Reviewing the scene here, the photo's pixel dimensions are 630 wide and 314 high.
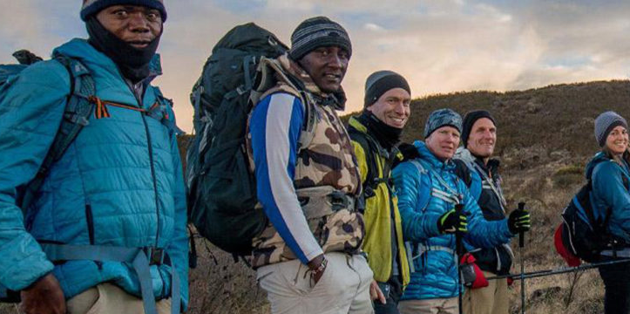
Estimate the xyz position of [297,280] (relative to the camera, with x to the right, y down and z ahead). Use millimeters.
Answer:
(-63, 453, 2404)

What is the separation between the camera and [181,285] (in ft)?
8.14

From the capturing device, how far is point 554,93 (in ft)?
135

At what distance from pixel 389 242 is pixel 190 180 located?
1003mm

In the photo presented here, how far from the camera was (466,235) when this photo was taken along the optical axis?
13.0 ft

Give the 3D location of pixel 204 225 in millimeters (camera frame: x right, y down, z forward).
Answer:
(-419, 261, 2525)

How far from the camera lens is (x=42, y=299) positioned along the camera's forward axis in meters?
1.94

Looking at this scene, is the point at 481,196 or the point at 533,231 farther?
the point at 533,231

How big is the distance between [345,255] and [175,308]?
653mm

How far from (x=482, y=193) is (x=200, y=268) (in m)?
3.00

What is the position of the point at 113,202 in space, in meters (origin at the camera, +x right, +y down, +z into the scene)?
(-0.64, 0.15, 2.14)

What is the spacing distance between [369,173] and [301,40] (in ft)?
2.29

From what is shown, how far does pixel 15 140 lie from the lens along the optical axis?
2015mm

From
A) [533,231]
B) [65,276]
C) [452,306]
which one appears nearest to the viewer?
[65,276]

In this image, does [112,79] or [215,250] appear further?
[215,250]

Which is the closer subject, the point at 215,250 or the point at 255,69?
the point at 255,69

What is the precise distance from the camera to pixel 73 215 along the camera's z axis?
6.87 feet

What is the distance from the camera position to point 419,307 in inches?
140

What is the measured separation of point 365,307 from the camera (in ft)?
8.37

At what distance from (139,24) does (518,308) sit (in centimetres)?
628

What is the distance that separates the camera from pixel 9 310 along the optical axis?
835cm

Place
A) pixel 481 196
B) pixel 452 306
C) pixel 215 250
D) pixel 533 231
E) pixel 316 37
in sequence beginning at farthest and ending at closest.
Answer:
pixel 533 231 → pixel 215 250 → pixel 481 196 → pixel 452 306 → pixel 316 37

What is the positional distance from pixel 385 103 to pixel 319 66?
2.40 feet
